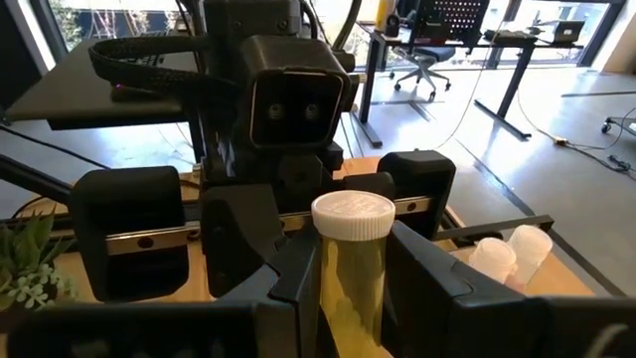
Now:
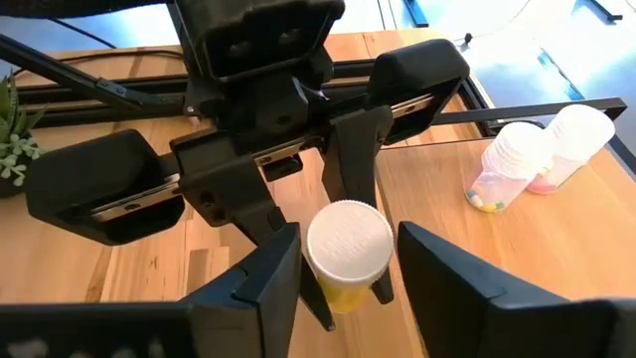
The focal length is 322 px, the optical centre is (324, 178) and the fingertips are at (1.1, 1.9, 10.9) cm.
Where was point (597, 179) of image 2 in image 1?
[552, 278]
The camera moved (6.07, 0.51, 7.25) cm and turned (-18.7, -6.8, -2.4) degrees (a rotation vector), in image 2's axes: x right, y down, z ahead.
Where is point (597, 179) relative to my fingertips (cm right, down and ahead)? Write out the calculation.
Same point in image 1: (552, 278)
Lens distortion: small
Without the rotation = (552, 278) rotated by (18.7, 6.8, 2.4) degrees = (598, 184)
Shift in y = 184 - 179 = 5 px, too small to triangulate
Depth by eye ≈ 24.9 cm
Right of the camera ≈ 21.4 cm
Down from the camera ≈ 0.1 cm
From the fingertips = (right, down, depth) - fingertips = (21.4, 0.1, 24.9) - (1.1, 1.9, 10.9) = (20.3, -1.8, 14.0) cm
If I closed now, would that point be between the fingertips? no
